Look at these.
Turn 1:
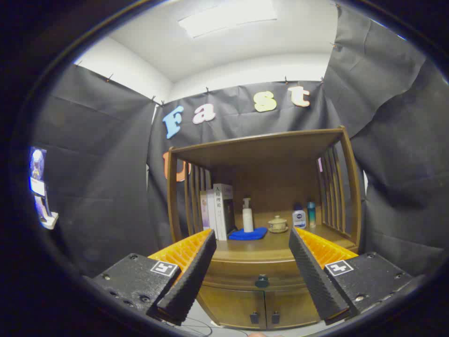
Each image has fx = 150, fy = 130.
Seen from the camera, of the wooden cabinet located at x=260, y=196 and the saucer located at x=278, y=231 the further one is the wooden cabinet.
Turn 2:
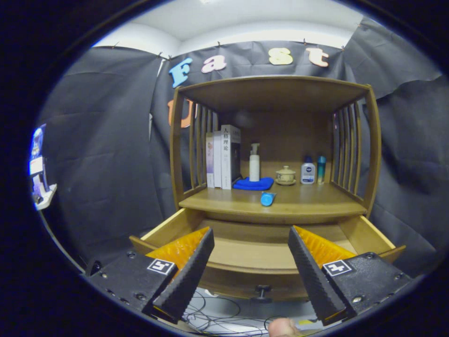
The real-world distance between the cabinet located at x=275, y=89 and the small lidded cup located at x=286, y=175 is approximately 15.2 in.
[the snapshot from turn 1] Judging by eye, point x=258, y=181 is 35.8 in from the camera.
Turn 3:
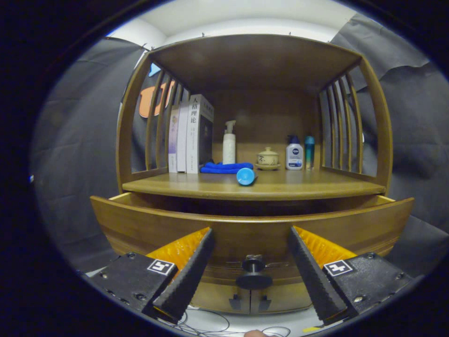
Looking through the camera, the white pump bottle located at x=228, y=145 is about 20.4 in away.
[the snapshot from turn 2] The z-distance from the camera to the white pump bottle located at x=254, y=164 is 25.0 in.
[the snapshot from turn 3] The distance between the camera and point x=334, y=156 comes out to 15.7 in.
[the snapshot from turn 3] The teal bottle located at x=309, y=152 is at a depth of 19.0 in.
